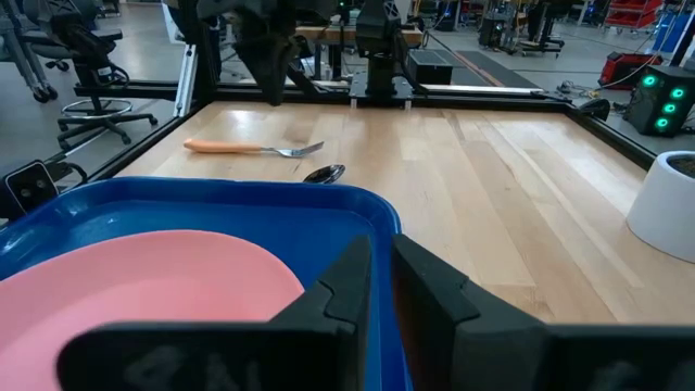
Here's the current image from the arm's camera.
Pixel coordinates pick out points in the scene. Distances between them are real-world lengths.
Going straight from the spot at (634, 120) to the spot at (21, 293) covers 405 cm.
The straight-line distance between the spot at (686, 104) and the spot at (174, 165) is 379 cm.
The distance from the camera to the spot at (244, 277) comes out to 25 cm.
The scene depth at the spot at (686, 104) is 277 cm.
